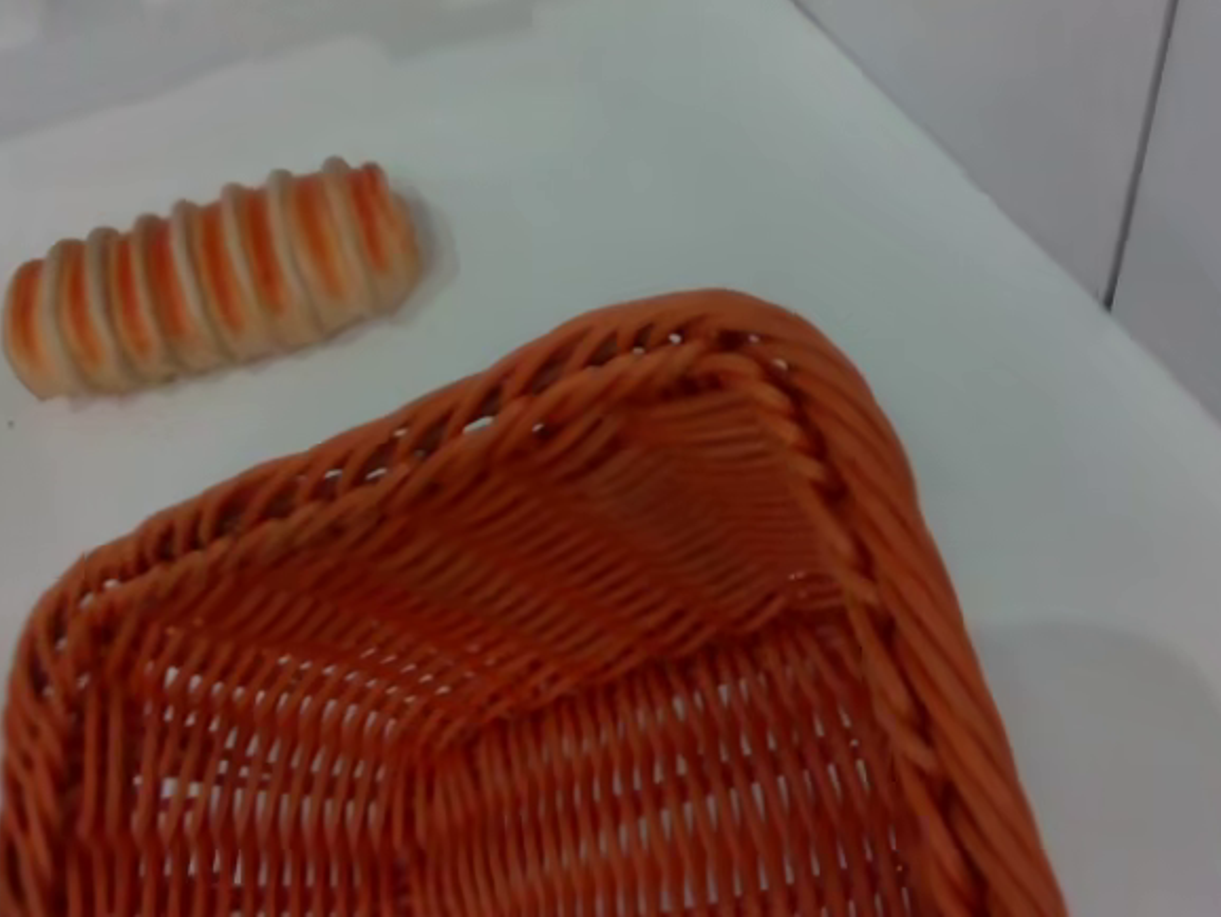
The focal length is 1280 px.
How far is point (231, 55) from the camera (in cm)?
54.0
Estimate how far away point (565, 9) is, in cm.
52.5
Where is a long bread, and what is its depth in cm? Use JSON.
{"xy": [205, 279], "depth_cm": 41.6}
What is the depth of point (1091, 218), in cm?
39.8
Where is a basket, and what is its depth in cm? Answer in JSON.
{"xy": [533, 685], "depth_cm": 34.3}
